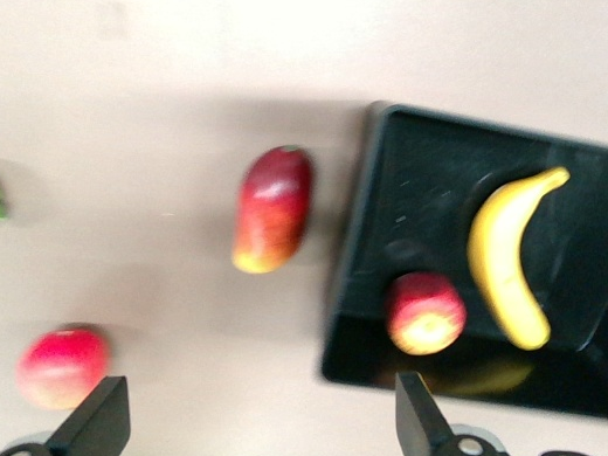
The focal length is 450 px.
Operator: In camera terms, the target is the banana at pixel column 494, row 246: what left/right, up/down and forward/back move should the apple at pixel column 426, row 310 make to get there?
A. left 6.5 cm, up 5.7 cm, forward 0.8 cm
B. right 6.5 cm, down 5.7 cm, forward 0.8 cm
C. right 6.5 cm, up 5.7 cm, forward 0.8 cm
D. left 6.5 cm, down 5.7 cm, forward 0.8 cm
Robot: C.
Operator: Is the apple at pixel column 426, row 310 narrow enough for a parallel gripper with a 10 cm stroke?
A. No
B. Yes
Robot: B.
